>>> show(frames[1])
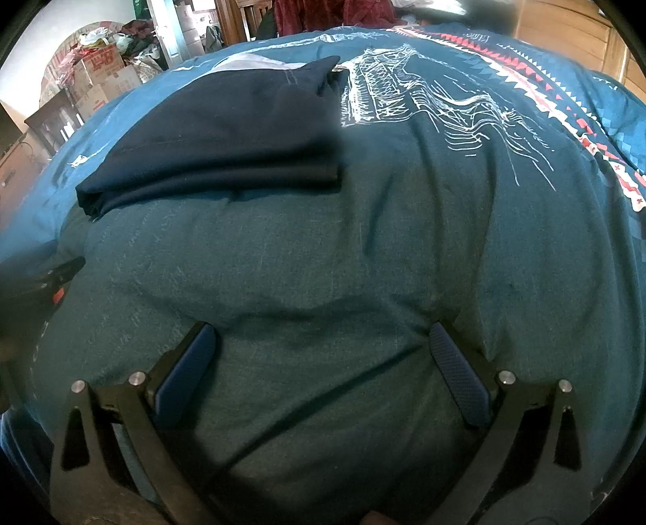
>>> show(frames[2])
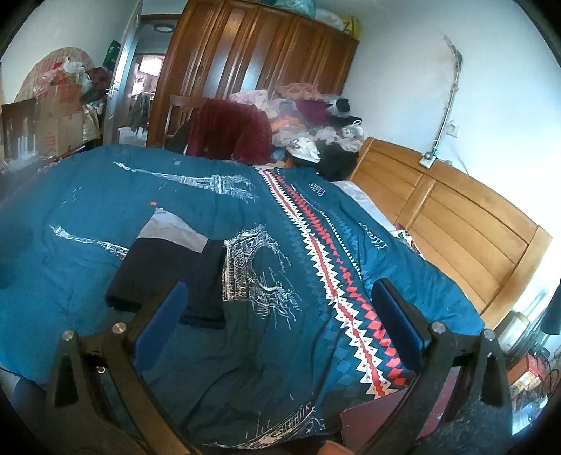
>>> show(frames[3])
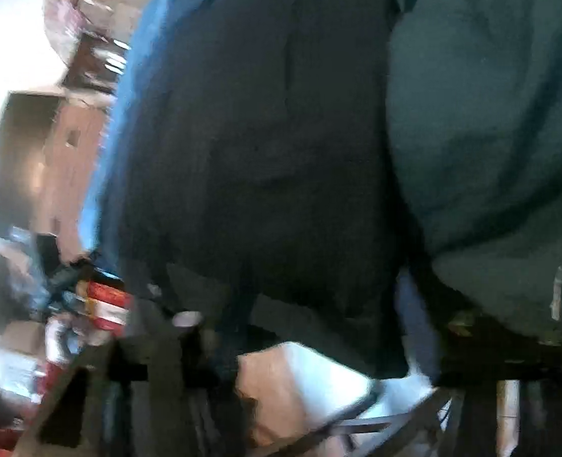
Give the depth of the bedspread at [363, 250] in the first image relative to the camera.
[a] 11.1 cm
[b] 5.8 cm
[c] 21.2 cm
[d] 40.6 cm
[a]
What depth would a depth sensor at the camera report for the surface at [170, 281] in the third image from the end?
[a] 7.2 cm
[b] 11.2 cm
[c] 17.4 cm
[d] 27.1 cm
[b]
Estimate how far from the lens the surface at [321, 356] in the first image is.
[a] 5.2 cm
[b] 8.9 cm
[b]
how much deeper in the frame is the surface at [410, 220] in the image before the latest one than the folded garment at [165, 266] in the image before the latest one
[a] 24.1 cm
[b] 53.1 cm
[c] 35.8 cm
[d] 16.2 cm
[b]
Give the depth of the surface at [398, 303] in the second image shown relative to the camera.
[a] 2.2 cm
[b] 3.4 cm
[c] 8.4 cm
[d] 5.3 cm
[c]
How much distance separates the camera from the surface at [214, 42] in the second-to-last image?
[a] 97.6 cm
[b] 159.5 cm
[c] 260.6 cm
[b]
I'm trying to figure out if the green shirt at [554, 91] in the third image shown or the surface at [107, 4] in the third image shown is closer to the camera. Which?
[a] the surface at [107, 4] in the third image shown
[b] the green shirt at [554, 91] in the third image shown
[b]
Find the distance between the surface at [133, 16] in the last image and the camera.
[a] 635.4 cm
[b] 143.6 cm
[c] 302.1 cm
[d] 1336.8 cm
[b]
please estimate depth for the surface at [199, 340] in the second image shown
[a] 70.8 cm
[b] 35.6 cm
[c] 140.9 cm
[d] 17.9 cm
[b]
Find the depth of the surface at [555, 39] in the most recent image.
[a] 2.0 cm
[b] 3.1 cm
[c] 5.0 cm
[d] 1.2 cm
[c]
